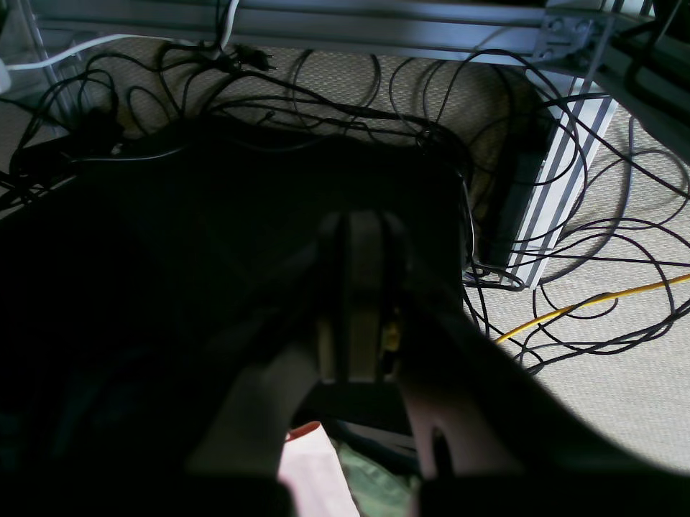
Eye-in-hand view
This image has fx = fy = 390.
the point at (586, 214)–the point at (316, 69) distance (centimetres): 49
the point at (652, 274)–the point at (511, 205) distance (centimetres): 31
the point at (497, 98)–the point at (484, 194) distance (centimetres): 15
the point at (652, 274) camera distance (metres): 0.65
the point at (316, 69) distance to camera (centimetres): 59
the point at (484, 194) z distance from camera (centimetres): 62
